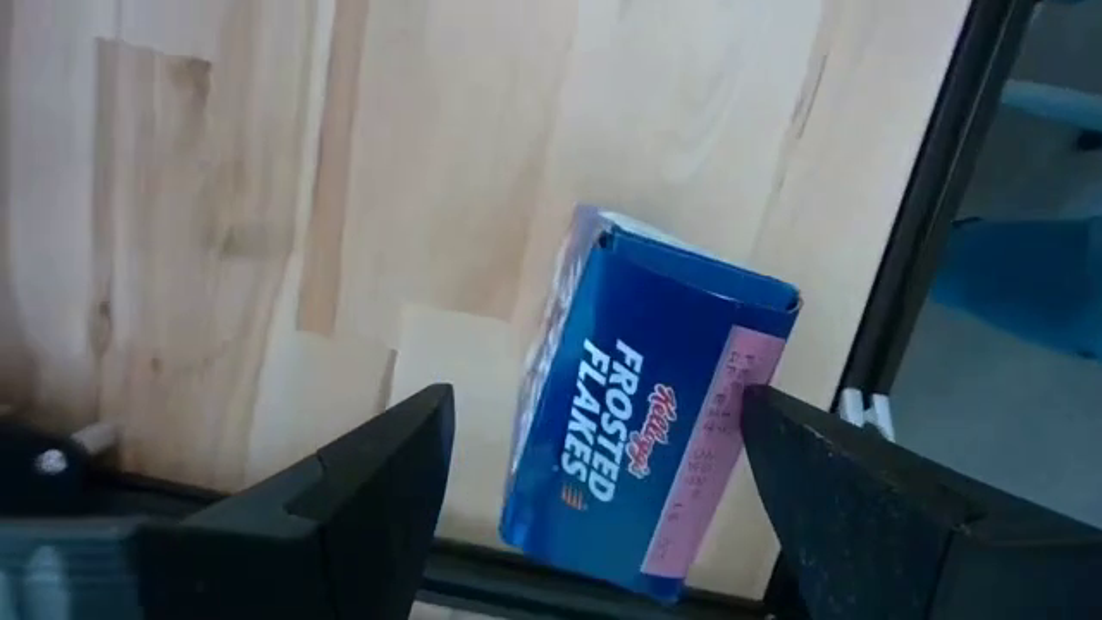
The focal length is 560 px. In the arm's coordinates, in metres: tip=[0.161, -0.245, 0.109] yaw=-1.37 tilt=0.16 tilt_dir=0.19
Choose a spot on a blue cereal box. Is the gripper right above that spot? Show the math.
Blue cereal box: pixel (646, 429)
Where the gripper would land: (604, 407)
Offset right in the image ≈ 0.008 m
Offset up in the image ≈ -0.004 m
Image right, in the arm's axes = (cos(yaw), sin(yaw)) = (cos(-1.37), sin(-1.37)) = (0.199, -0.980)
Image up, in the arm's axes = (-sin(yaw), cos(yaw)) = (0.980, 0.199)
Move = offset right × image right + offset up × image up = 0.008 × (0.199, -0.980) + (-0.004) × (0.980, 0.199) = (-0.002, -0.009) m
Target = tip + move = (0.161, -0.245) + (-0.002, -0.009) = (0.159, -0.254) m
Distance to move = √((-0.002)² + (-0.009)²) = 0.009 m
Lined up (within 0.02 m)? 0.009 < 0.02, so yes
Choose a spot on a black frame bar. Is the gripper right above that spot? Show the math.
Black frame bar: pixel (920, 224)
Where the gripper would land: (604, 407)
Offset right in the image ≈ 0.135 m
Offset up in the image ≈ 0.034 m
Image right, in the arm's axes = (cos(yaw), sin(yaw)) = (cos(-1.37), sin(-1.37)) = (0.199, -0.980)
Image up, in the arm's axes = (-sin(yaw), cos(yaw)) = (0.980, 0.199)
Move = offset right × image right + offset up × image up = 0.135 × (0.199, -0.980) + 0.034 × (0.980, 0.199) = (0.060, -0.126) m
Target = tip + move = (0.161, -0.245) + (0.060, -0.126) = (0.221, -0.371) m
Distance to move = √(0.060² + (-0.126)²) = 0.140 m
Lined up (within 0.02 m)? 0.140 ≥ 0.02, so no
